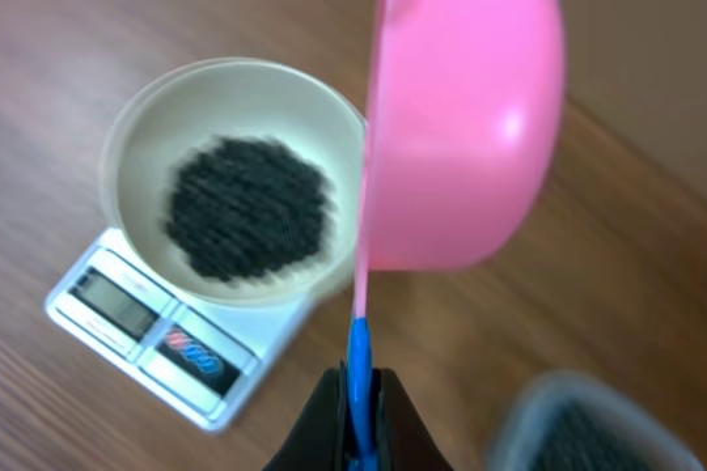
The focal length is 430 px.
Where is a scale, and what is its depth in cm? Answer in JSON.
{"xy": [198, 348], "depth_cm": 30.9}
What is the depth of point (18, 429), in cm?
29.1
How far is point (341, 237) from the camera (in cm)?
32.3
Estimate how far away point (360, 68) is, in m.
0.430
